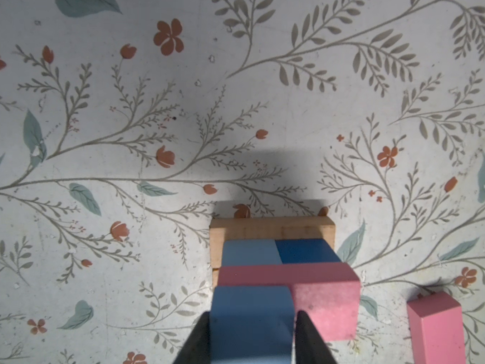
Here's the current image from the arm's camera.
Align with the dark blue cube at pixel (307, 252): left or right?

right

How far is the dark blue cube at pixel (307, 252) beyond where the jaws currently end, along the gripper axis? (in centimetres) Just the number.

3.8

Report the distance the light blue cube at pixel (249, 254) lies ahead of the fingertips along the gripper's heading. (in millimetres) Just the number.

35

